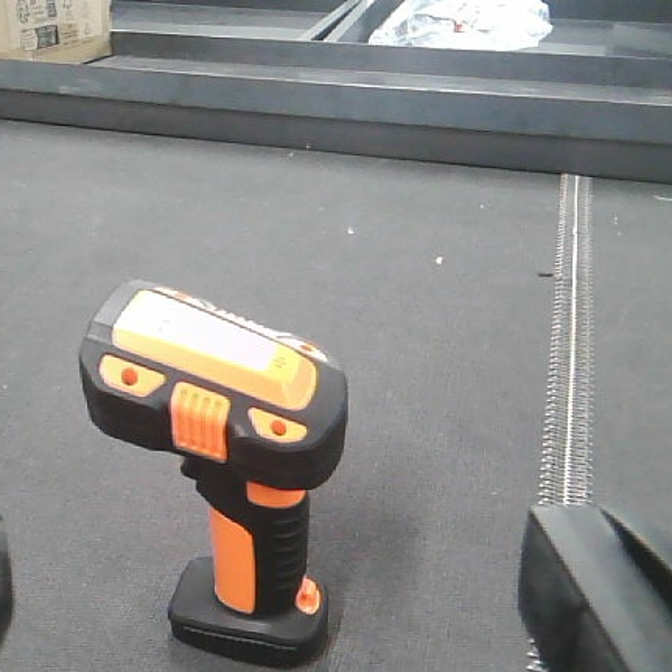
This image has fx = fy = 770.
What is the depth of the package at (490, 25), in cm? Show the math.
Real span ~ 32.8 cm
Edges: (380, 25), (551, 25)
Span in pixels = 551 - 380 = 171 px
Depth = focal length * real span / span in pixels = 770 * 32.8 / 171 = 147.7 cm
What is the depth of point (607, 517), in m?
0.103
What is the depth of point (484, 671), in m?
0.376
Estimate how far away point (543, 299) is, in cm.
63.6
